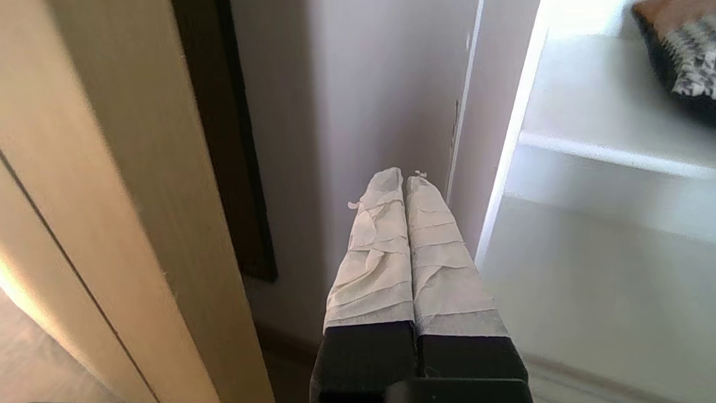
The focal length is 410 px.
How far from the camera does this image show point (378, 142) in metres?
0.488

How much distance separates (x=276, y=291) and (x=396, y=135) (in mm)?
467

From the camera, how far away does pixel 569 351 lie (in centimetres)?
74.3

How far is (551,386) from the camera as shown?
0.731m

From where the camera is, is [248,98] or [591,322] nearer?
[248,98]

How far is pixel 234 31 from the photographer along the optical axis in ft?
1.540

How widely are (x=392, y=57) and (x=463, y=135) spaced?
108mm

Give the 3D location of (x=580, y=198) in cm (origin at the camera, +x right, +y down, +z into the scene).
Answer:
(51.4, -0.9, 94.5)

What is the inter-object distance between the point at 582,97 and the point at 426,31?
304 mm

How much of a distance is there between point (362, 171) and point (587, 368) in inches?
21.89

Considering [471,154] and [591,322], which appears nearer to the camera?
[471,154]

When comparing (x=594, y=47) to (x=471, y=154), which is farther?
(x=594, y=47)

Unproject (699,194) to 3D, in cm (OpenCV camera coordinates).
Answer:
(72.2, -1.6, 85.8)

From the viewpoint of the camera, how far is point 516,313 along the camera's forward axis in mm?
799

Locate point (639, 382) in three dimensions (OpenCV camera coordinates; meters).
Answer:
(0.485, 0.313, 0.700)

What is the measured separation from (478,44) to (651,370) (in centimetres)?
68.7

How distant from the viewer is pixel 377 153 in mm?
500

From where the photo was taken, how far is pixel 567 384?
720 mm

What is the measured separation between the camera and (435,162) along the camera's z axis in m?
0.470

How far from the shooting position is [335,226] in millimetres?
625

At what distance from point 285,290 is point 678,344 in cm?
72.5
